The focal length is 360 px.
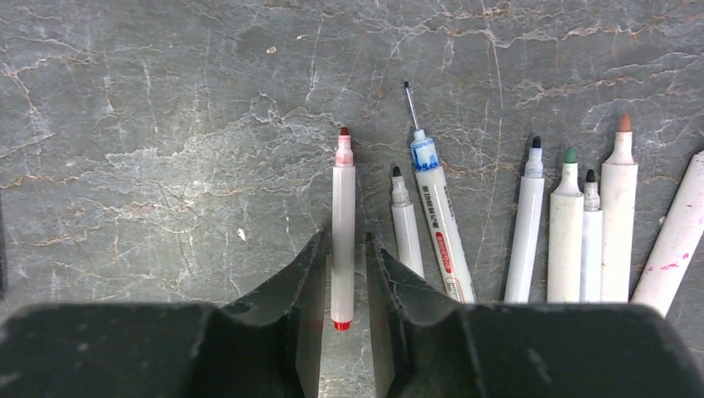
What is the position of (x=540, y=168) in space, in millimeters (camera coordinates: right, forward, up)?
(78, 147, 13)

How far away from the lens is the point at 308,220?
152 millimetres

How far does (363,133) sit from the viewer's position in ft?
0.48

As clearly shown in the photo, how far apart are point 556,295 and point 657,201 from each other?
0.207 feet

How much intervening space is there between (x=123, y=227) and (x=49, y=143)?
1.63 inches

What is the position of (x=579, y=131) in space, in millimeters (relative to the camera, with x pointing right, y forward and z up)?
(98, 152, 29)

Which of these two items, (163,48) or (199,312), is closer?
(199,312)

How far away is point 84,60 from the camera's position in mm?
132

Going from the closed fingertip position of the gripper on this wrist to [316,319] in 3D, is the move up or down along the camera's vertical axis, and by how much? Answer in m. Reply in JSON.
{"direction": "down", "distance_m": 0.017}

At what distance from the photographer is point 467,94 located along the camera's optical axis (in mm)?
145

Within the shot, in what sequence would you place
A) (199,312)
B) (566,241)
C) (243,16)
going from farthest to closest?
(566,241)
(243,16)
(199,312)

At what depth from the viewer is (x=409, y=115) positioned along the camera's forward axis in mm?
145

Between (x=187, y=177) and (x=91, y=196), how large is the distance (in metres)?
0.04

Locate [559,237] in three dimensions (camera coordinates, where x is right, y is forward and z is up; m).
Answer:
(0.091, 0.155, -0.016)

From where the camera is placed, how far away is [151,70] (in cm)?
13.5

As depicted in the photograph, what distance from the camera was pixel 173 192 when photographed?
0.14m

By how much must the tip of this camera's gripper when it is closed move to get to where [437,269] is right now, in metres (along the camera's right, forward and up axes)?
(0.040, 0.009, -0.014)

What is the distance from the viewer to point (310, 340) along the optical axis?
9.0cm

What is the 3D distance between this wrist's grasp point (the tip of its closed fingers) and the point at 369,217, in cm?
1.4

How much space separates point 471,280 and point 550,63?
0.315ft

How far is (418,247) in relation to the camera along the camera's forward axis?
0.15 metres

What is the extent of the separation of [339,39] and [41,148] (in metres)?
0.12

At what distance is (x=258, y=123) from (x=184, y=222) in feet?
0.17

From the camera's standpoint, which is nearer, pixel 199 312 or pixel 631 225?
pixel 199 312

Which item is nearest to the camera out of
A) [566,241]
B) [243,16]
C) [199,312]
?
[199,312]

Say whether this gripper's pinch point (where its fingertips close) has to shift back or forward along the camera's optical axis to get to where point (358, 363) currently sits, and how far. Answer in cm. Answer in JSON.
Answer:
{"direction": "forward", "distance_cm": 1.9}

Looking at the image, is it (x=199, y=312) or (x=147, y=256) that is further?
(x=147, y=256)
